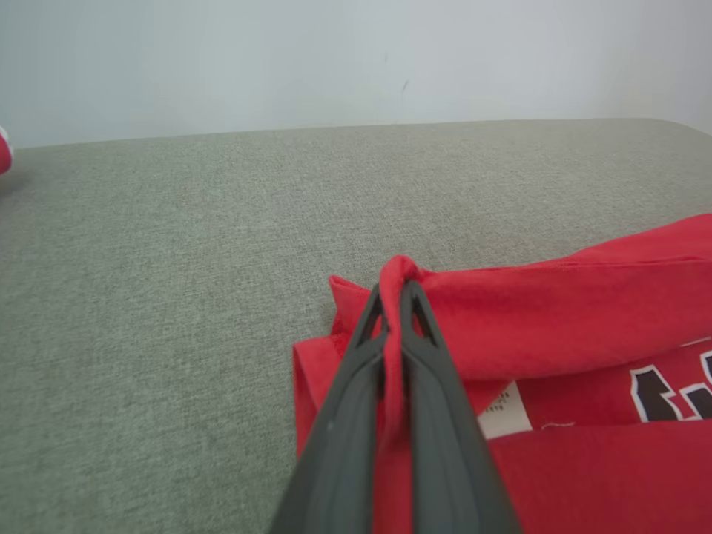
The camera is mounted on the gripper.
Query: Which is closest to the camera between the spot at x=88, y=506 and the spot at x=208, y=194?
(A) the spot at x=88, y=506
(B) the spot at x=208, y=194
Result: (A) the spot at x=88, y=506
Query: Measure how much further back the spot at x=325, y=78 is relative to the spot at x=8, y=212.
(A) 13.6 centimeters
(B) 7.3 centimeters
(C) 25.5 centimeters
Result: (C) 25.5 centimeters
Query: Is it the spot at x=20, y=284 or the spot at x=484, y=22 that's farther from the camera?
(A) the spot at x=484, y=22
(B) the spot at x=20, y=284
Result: (A) the spot at x=484, y=22
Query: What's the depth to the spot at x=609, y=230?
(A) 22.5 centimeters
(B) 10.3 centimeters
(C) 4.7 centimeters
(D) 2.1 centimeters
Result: (A) 22.5 centimeters
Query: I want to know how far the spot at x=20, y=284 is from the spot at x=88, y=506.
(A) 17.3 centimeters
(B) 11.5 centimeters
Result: (B) 11.5 centimeters
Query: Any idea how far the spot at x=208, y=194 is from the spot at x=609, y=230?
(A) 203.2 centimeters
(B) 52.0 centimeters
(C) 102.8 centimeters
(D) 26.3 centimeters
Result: (D) 26.3 centimeters
